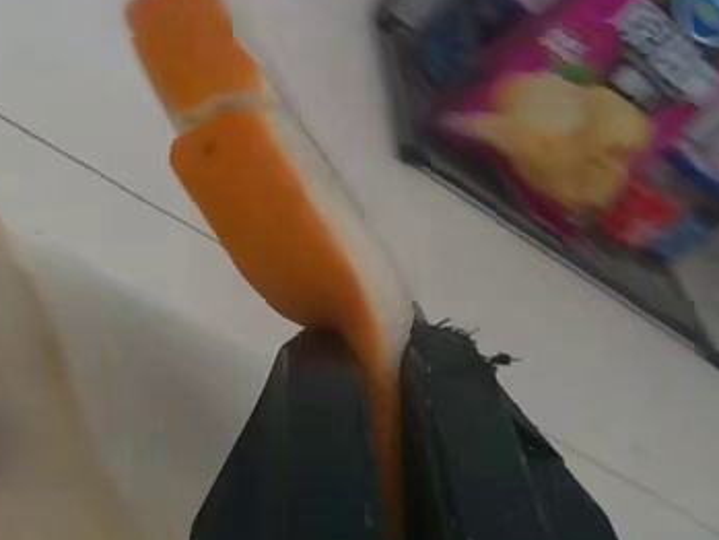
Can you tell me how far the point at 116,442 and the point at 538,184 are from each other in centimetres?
34.4

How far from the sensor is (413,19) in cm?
51.1

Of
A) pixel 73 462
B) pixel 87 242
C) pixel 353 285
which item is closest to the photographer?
pixel 353 285

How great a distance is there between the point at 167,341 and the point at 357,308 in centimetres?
16.5

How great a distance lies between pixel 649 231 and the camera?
0.572 m

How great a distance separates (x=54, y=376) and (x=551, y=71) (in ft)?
1.100

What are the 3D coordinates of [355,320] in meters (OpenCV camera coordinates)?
(-0.001, 0.005, 0.082)

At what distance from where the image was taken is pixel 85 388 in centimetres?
20.7

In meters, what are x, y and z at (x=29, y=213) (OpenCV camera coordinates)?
(-0.097, -0.017, 0.233)

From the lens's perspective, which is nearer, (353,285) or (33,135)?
(353,285)

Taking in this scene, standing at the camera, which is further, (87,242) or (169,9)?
(87,242)

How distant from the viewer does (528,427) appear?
0.077m

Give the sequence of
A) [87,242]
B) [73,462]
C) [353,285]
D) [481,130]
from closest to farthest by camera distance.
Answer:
[353,285], [73,462], [87,242], [481,130]

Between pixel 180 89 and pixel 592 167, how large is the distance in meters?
0.419

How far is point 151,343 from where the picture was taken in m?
0.231

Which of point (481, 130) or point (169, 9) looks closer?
point (169, 9)

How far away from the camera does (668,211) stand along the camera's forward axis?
0.559 m

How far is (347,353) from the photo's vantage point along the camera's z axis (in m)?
0.083

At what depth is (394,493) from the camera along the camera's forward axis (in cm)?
7.5

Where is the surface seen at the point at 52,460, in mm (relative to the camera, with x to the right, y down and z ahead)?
(-66, 41, 171)

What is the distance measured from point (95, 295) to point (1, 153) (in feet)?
0.184

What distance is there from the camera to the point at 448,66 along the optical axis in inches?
18.75
